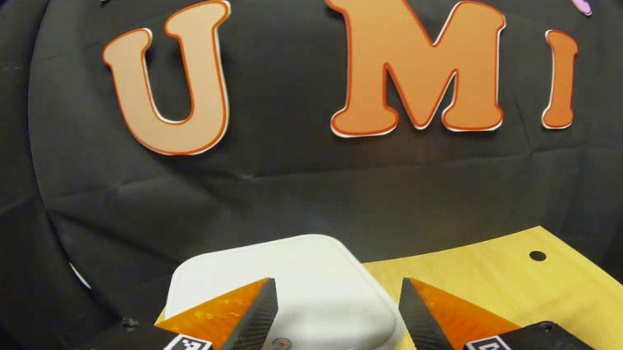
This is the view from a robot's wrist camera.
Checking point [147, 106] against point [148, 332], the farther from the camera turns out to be point [147, 106].
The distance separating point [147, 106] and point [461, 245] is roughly 0.864 meters.
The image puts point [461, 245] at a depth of 0.634 meters.
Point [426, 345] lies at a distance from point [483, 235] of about 0.695 meters.
